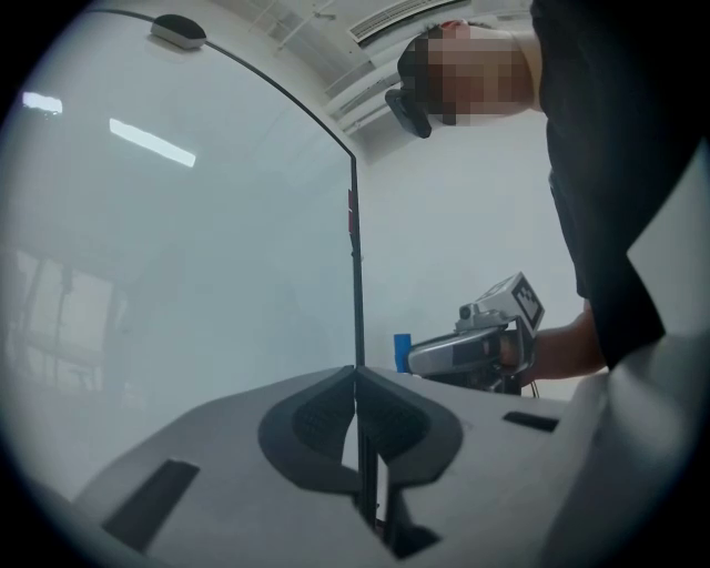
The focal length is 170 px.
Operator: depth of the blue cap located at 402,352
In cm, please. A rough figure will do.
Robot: 16 cm
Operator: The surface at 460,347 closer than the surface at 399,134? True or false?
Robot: true
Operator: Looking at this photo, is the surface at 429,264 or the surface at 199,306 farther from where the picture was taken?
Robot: the surface at 429,264
